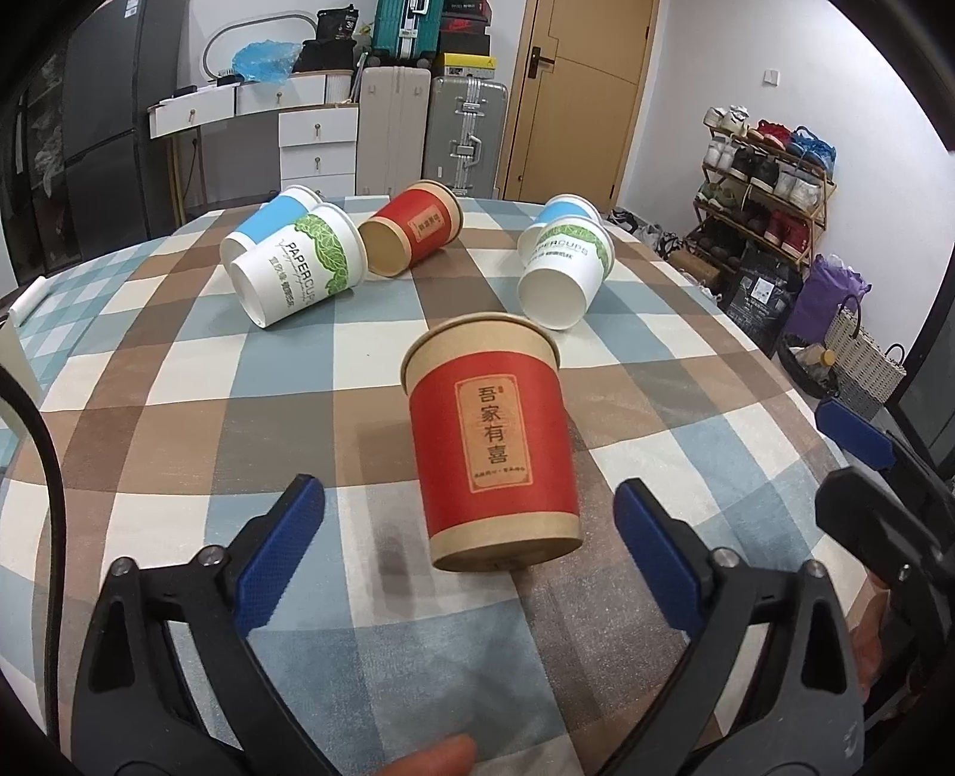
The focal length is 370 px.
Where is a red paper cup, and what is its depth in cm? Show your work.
Pixel: (482, 386)
Endpoints: (415, 451), (568, 431)
Span in pixels = √((568 − 415)² + (451 − 431)²) = 154 px
Physical span ≈ 5.6 cm
Distance = focal length × physical span ÷ span in pixels = 370 × 5.6 ÷ 154 = 13.5 cm
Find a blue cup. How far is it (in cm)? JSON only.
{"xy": [296, 200], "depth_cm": 26.5}
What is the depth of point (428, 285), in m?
0.303
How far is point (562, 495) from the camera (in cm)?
11.1
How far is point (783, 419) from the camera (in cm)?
23.2
